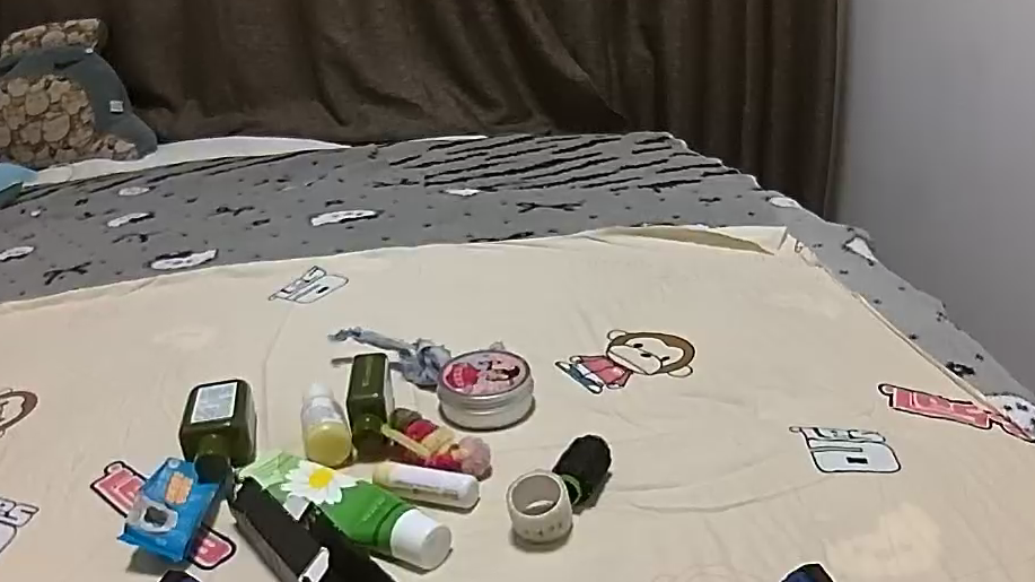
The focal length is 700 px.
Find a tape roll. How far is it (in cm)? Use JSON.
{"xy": [538, 509], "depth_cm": 37.9}
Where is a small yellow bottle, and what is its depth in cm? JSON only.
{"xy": [326, 424], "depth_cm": 43.9}
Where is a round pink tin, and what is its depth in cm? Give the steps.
Location: (484, 387)
Endpoints: (437, 396), (534, 384)
Size in the image = √((534 - 437)² + (396 - 384)²) = 98 px
Actual size ≈ 6.7 cm
Depth = focal length · actual size / size in the image = 700 · 6.7 / 98 = 47.9 cm
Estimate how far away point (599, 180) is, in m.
1.101
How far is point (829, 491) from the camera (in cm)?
39.0
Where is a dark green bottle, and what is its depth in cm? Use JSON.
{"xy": [215, 420], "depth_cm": 43.3}
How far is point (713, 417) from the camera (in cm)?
47.4
